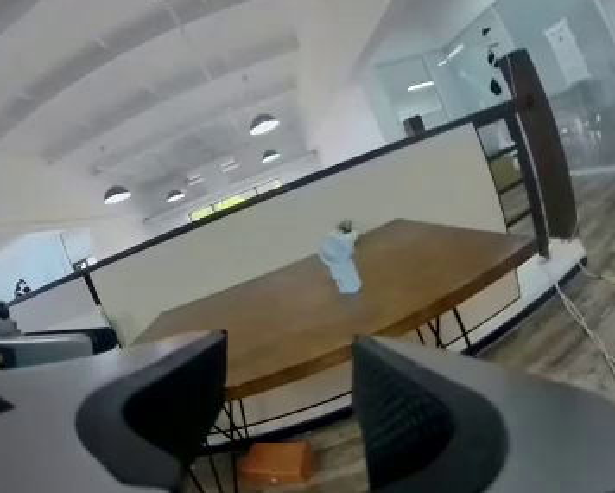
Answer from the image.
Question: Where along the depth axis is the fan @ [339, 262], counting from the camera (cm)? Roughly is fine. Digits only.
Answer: 53

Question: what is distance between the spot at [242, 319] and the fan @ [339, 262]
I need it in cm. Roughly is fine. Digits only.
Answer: 28

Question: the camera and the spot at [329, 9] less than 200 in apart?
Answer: Yes.

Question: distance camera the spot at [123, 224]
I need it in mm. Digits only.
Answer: 5560

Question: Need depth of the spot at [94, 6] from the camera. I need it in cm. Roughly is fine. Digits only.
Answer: 158

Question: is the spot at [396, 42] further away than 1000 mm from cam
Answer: Yes.

